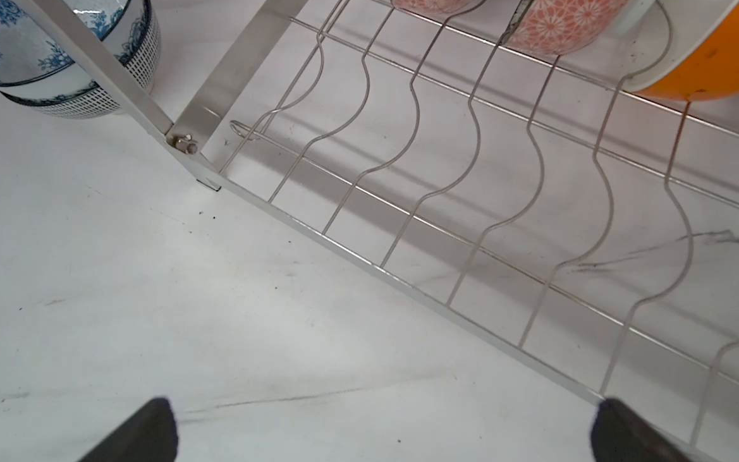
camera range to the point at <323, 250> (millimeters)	277
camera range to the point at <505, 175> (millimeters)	272
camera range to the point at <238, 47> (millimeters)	255
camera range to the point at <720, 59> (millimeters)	180
